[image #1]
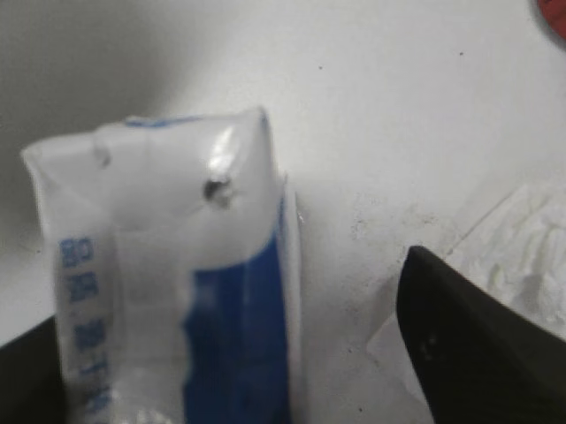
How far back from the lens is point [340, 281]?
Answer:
It's about 15.9 centimetres away.
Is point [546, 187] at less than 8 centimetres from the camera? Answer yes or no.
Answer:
No
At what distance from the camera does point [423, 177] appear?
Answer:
That's 16.1 centimetres.
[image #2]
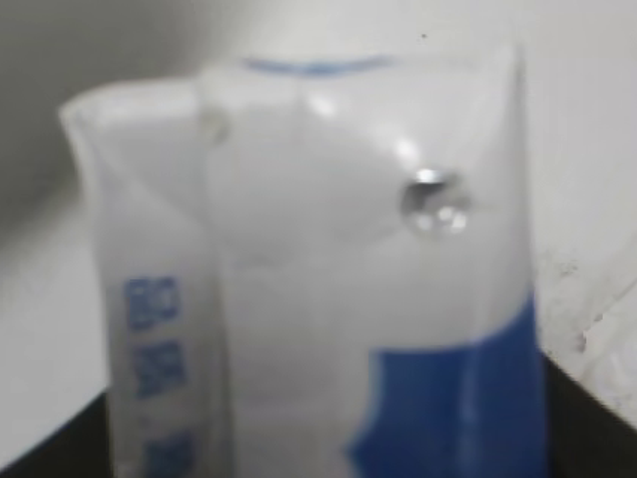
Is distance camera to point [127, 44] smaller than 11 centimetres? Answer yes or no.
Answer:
No
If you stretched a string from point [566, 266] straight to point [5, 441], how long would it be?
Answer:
Somewhere around 14.7 centimetres.
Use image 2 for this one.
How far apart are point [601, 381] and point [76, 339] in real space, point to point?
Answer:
approx 12.8 centimetres
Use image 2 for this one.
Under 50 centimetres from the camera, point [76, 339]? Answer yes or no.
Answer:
Yes
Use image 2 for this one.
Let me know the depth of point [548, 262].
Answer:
18.5 centimetres, roughly.
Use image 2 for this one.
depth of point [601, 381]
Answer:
Approximately 16.9 centimetres.
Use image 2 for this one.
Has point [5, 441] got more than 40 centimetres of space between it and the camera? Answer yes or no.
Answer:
No
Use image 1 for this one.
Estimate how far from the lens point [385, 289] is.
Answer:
Its depth is about 15.9 centimetres.
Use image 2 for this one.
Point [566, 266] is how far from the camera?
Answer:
Somewhere near 18.4 centimetres.
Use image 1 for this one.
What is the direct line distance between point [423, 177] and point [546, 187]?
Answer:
I'd say 4.2 centimetres.
